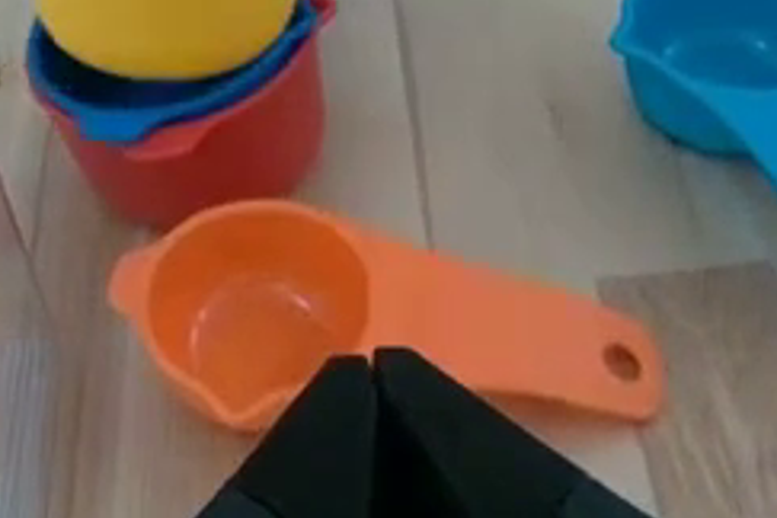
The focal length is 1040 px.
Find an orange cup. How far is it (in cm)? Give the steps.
Pixel: (270, 289)
Endpoints: (130, 319), (606, 307)
Apparent size = sqrt((606 - 130)^2 + (319 - 307)^2) = 476 px
Actual size ≈ 11.8 cm
Depth = focal length * actual size / apparent size = 1040 * 11.8 / 476 = 25.8 cm
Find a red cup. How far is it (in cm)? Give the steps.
Pixel: (235, 155)
Endpoints: (83, 174), (322, 82)
Apparent size = sqrt((322 - 83)^2 + (174 - 82)^2) = 256 px
Actual size ≈ 7.4 cm
Depth = focal length * actual size / apparent size = 1040 * 7.4 / 256 = 30.1 cm
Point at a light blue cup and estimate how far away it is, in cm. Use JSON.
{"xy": [746, 33], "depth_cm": 31.1}
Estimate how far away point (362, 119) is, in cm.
32.9
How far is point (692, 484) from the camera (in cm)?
23.9
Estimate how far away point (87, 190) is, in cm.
33.1
